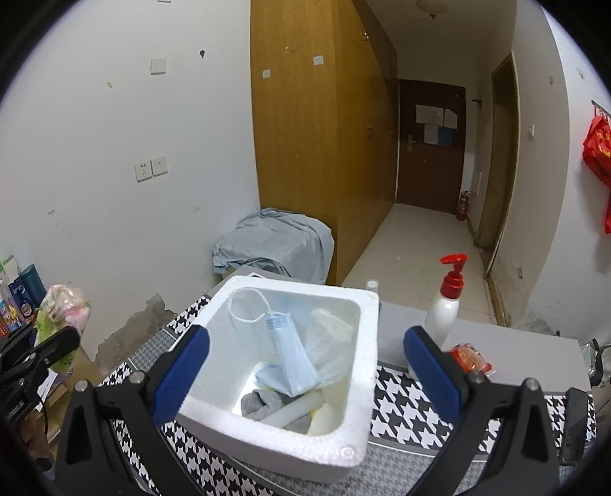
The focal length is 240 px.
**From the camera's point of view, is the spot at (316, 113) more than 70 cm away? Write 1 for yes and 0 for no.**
1

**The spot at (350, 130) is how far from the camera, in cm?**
131.6 cm.

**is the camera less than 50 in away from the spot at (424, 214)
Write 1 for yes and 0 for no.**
0

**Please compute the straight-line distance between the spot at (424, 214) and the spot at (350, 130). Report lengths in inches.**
92.0 in.

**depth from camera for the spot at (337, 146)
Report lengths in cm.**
118.3 cm.

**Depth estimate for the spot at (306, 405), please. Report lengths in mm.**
236 mm.

